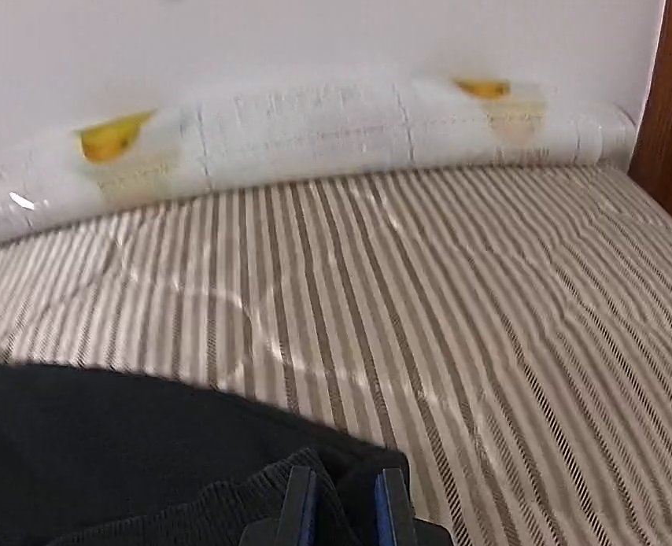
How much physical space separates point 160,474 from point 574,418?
0.470ft

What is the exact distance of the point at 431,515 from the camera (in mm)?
132

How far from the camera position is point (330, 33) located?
1.030ft

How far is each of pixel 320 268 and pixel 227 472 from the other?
0.388 feet

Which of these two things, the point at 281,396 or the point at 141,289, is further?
the point at 141,289

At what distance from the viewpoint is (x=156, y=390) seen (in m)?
0.155

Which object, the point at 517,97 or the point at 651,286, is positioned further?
the point at 517,97

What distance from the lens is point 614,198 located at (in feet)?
0.916

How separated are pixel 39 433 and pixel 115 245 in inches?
5.57

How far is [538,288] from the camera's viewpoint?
8.38 inches

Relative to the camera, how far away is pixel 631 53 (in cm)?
34.0

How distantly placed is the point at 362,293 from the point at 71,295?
15.1 cm

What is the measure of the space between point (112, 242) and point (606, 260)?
0.274 m

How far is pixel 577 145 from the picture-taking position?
1.023ft

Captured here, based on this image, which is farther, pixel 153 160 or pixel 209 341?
pixel 153 160

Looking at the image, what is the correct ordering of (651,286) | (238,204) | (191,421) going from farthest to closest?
(238,204)
(651,286)
(191,421)

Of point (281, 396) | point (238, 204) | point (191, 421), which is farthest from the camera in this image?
point (238, 204)

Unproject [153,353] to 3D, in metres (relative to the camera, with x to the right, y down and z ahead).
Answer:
(-0.077, 0.032, 0.193)

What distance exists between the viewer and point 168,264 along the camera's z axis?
9.55 inches

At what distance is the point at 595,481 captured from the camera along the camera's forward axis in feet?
0.441

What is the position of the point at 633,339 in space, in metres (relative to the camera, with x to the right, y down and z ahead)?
(0.131, 0.025, 0.184)

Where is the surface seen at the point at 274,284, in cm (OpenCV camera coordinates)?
(-2.8, 0.5, 22.3)

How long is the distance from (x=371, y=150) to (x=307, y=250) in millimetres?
93
